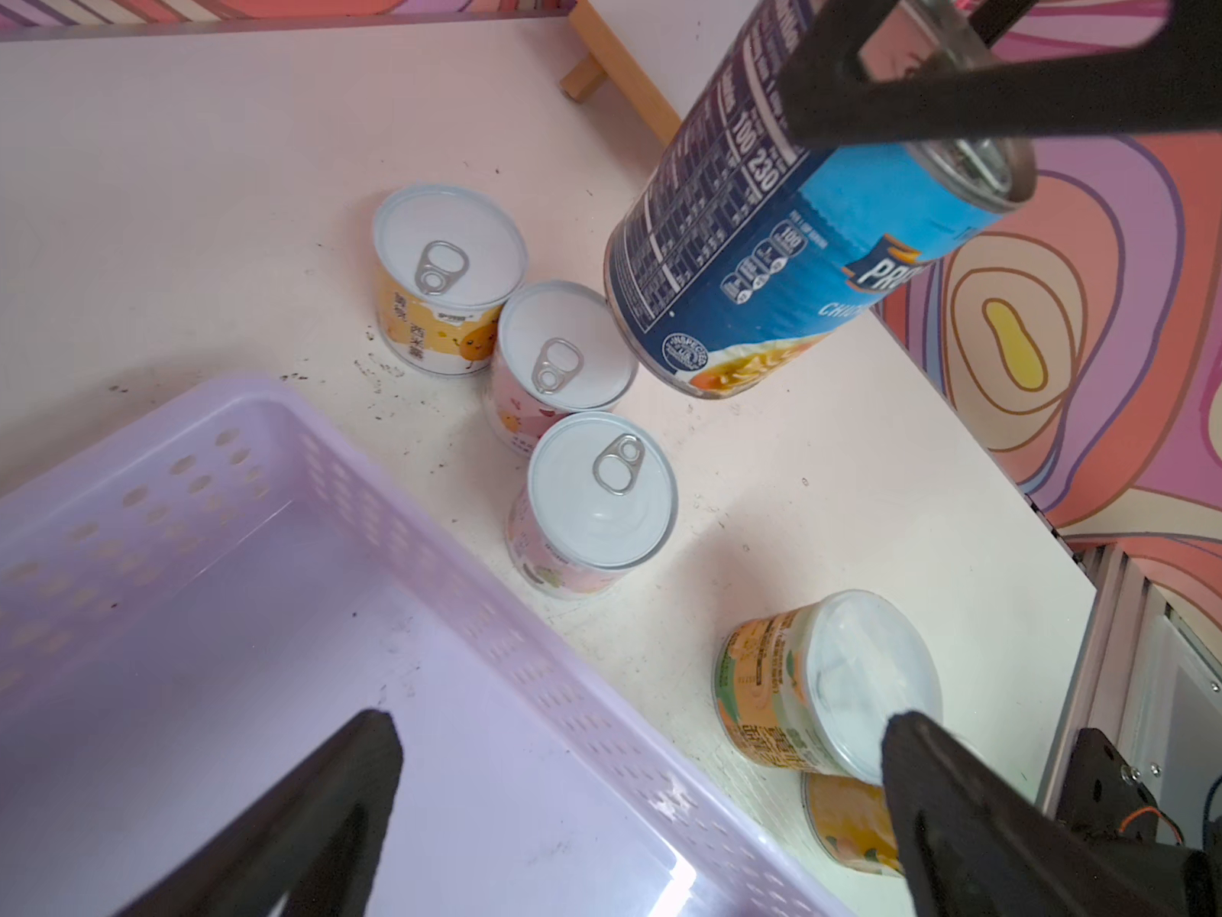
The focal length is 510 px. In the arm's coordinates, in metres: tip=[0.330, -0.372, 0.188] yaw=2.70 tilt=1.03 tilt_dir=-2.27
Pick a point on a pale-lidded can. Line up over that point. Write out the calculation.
Pale-lidded can: at (450, 243)
Spot straight below the gripper: (493, 748)
Gap right in the image ≈ -0.060 m
Gap up in the image ≈ 0.209 m
Image right, in the arm's axes = (cos(yaw), sin(yaw)) = (cos(2.70), sin(2.70)) = (-0.904, 0.427)
Image up, in the arm's axes = (-sin(yaw), cos(yaw)) = (-0.427, -0.904)
Move = gap right × image right + gap up × image up = -0.060 × (-0.904, 0.427) + 0.209 × (-0.427, -0.904) = (-0.035, -0.215) m
New position = tip + move = (0.330, -0.372) + (-0.035, -0.215) = (0.295, -0.587) m
Length of the move = √((-0.035)² + (-0.215)²) = 0.218 m
Lined up to begin with (within 0.02 m)? 0.218 ≥ 0.02, so no
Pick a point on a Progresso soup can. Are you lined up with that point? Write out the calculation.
Progresso soup can: at (766, 237)
Spot straight below the gripper: (493, 748)
Gap right in the image ≈ 0.029 m
Gap up in the image ≈ 0.116 m
Image right, in the arm's axes = (cos(yaw), sin(yaw)) = (cos(2.70), sin(2.70)) = (-0.904, 0.427)
Image up, in the arm's axes = (-sin(yaw), cos(yaw)) = (-0.427, -0.904)
Move = gap right × image right + gap up × image up = 0.029 × (-0.904, 0.427) + 0.116 × (-0.427, -0.904) = (-0.076, -0.092) m
New position = tip + move = (0.330, -0.372) + (-0.076, -0.092) = (0.254, -0.464) m
Length of the move = √((-0.076)² + (-0.092)²) = 0.119 m
Lined up (within 0.02 m)? 0.119 ≥ 0.02, so no
